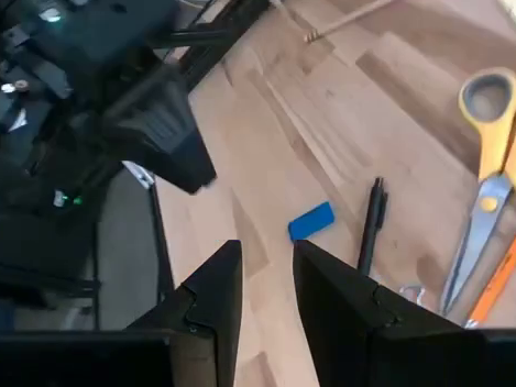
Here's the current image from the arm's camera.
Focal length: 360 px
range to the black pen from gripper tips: 8.3 in
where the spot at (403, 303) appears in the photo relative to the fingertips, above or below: below
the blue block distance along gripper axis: 7.9 in
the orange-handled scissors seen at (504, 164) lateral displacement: 6.6 in to the right
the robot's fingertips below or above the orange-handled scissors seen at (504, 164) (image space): below
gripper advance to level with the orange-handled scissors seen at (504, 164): 5.3 in
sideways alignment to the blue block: 2.4 in to the right
